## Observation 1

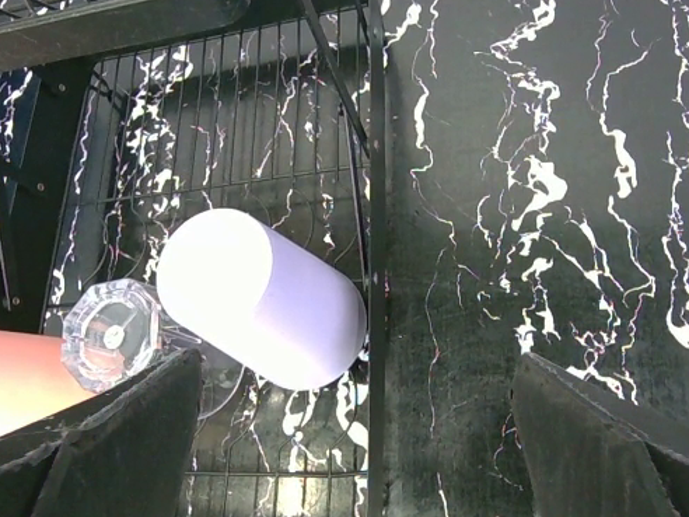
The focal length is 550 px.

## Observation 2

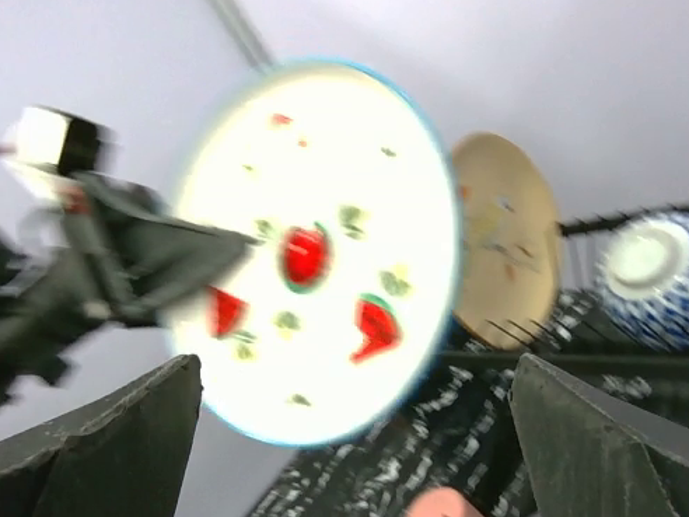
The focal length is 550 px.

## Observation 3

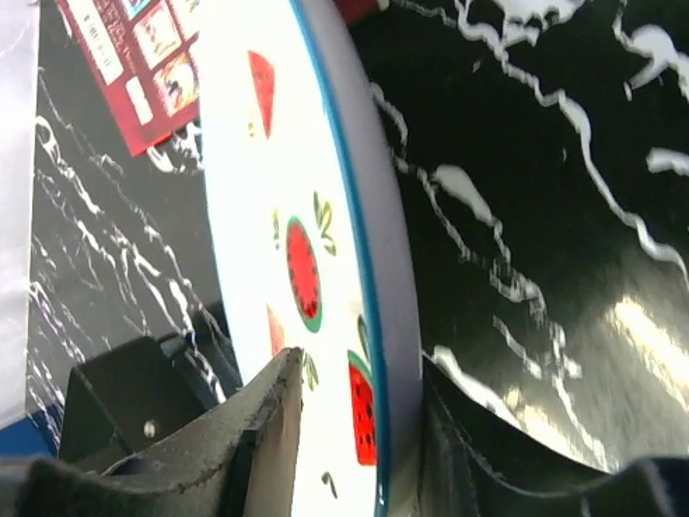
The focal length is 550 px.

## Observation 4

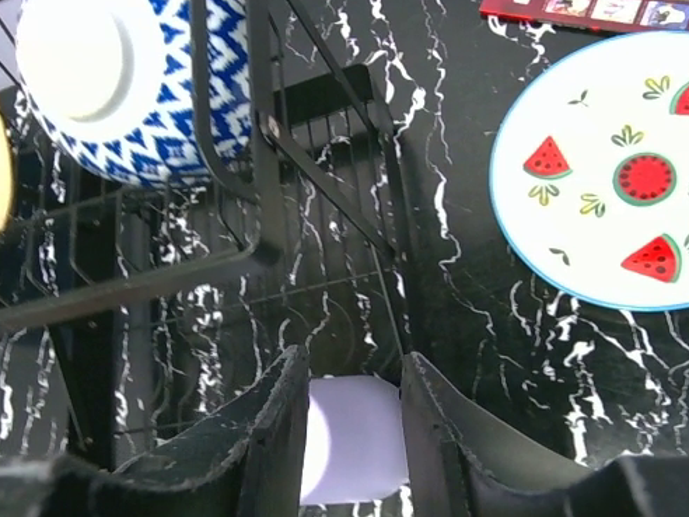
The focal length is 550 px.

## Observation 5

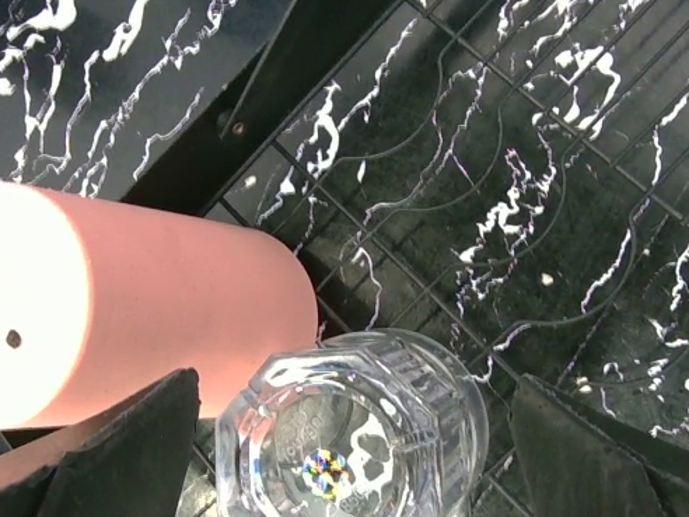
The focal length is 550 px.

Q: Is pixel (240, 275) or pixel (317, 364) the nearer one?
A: Of pixel (240, 275) and pixel (317, 364), the one in front from the camera's view is pixel (317, 364).
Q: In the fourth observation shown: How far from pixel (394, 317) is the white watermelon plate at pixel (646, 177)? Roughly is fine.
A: A straight line from the white watermelon plate at pixel (646, 177) to pixel (394, 317) would be 0.21 m long.
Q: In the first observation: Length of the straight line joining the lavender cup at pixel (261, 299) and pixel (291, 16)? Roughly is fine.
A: The straight-line distance between the lavender cup at pixel (261, 299) and pixel (291, 16) is 0.34 m.
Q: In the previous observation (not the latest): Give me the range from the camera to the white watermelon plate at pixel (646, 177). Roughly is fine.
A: The range from the camera to the white watermelon plate at pixel (646, 177) is 0.38 m.
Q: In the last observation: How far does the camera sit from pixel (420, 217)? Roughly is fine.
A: In camera coordinates, pixel (420, 217) has a depth of 0.26 m.
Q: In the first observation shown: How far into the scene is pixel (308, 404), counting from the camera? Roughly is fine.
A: Pixel (308, 404) has a depth from the camera of 0.38 m.
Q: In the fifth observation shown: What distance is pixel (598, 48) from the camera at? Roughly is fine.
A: The estimated depth of pixel (598, 48) from the camera is 0.25 m.
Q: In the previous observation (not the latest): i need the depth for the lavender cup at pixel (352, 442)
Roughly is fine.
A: The camera sees the lavender cup at pixel (352, 442) at a depth of 0.28 m.
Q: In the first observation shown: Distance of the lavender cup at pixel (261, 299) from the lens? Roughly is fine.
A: The lavender cup at pixel (261, 299) lies at roughly 0.25 m from the camera.
